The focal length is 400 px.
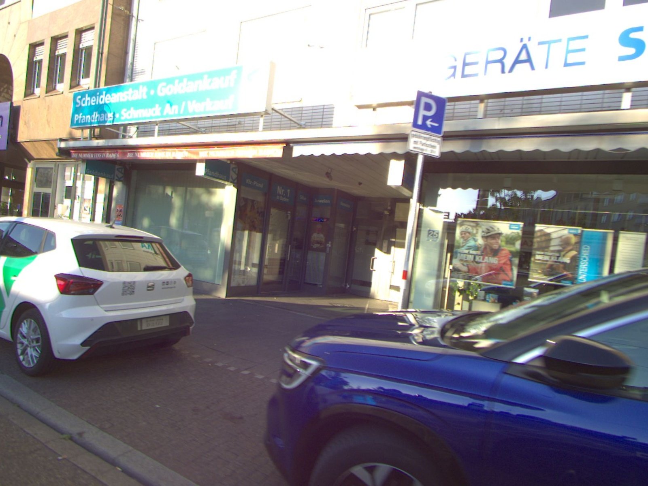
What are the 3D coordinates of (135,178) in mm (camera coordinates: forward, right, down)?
(10999, -5276, -1732)

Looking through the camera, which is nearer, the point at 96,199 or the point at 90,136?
the point at 90,136

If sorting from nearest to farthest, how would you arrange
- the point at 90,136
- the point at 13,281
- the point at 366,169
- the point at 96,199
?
the point at 13,281
the point at 366,169
the point at 90,136
the point at 96,199

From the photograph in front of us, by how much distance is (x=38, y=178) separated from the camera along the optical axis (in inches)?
517

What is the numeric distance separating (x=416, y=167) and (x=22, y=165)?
17.0m

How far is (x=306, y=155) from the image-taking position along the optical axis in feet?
21.2

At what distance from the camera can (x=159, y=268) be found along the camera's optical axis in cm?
423

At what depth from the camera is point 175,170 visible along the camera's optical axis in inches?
386

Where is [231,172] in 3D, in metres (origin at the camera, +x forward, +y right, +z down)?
(8.55, -2.00, -1.45)

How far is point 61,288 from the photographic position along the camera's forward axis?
351 cm

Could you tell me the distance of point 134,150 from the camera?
8.57 m

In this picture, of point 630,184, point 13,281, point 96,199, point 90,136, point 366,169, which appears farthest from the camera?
point 96,199

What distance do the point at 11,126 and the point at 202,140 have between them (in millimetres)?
9753

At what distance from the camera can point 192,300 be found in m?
4.62

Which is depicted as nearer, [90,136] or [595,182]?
[595,182]

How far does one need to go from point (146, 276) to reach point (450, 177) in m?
5.05

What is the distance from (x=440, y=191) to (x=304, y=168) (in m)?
3.08

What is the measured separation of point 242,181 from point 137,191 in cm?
391

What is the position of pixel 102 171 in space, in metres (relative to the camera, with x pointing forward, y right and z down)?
(10.15, -5.75, -1.77)

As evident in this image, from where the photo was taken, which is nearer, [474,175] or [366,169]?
[474,175]

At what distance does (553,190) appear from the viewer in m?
7.54

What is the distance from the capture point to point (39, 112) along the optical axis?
1218cm

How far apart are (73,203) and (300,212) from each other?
6974 mm
